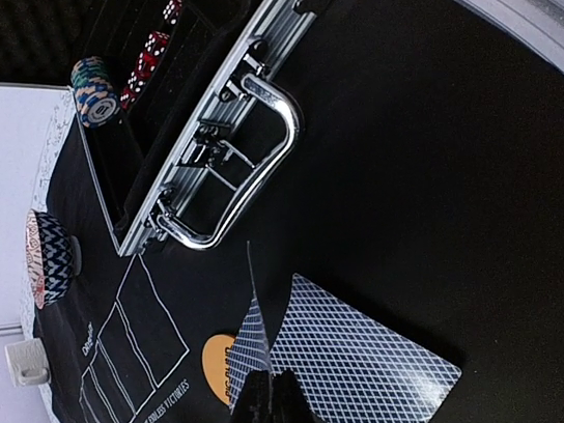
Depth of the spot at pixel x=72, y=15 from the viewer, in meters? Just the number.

0.246

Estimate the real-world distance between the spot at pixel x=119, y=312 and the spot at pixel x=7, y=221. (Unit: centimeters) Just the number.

50.3

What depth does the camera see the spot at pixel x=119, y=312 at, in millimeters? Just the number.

295

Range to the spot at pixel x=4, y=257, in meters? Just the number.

0.635

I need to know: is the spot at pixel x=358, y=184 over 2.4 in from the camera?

yes

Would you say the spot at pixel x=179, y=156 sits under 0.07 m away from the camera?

no

